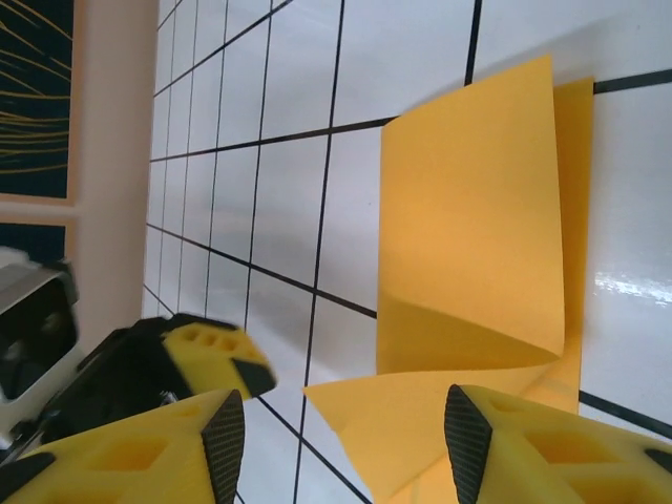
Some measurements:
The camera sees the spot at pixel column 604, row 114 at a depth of 131 mm.
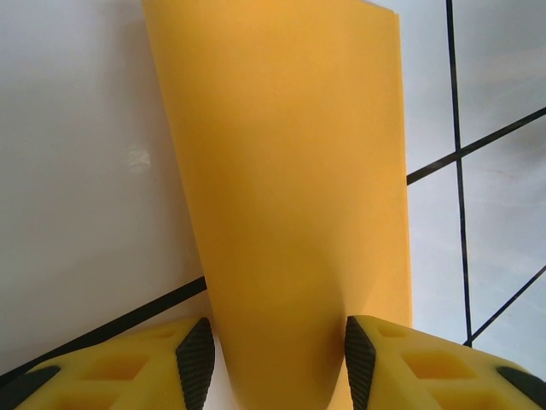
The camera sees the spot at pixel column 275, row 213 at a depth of 74 mm.
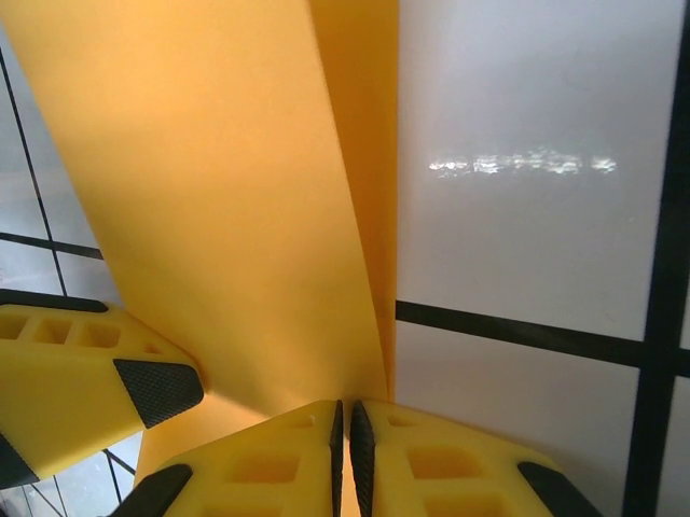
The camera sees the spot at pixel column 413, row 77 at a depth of 66 mm.
